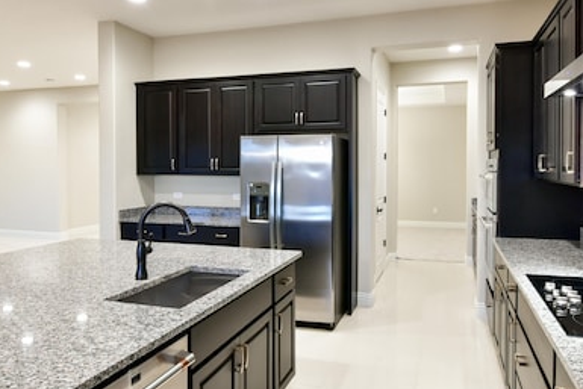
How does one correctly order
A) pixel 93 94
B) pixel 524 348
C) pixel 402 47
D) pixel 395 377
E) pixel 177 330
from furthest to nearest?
1. pixel 93 94
2. pixel 402 47
3. pixel 395 377
4. pixel 524 348
5. pixel 177 330

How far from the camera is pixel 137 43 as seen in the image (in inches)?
199

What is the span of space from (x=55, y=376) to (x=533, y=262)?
249cm

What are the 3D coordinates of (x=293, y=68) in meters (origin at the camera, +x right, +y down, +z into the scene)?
(0.02, -1.35, 4.74)

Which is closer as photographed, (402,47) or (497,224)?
(497,224)

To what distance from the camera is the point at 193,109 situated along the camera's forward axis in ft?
15.8

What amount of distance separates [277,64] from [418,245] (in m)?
4.63

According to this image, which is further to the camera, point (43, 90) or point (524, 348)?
point (43, 90)

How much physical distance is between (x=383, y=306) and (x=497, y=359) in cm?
144

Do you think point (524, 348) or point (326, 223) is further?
point (326, 223)

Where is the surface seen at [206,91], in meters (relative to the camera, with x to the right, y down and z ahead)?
(-0.89, -1.10, 4.74)

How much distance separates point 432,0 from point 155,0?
100 inches

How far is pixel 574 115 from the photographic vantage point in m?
2.36

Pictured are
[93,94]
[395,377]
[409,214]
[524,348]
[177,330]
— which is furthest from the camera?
[409,214]

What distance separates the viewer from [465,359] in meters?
3.41

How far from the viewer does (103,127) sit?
4791mm

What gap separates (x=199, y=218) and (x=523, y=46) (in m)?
3.56

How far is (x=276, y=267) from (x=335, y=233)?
170 cm

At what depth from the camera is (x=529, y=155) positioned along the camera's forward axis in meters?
3.38

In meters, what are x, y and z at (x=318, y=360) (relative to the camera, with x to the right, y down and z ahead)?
(0.21, 1.25, 3.43)

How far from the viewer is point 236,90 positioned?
15.1 feet

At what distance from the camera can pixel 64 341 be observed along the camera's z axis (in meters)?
1.39

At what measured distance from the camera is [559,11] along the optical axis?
8.34ft
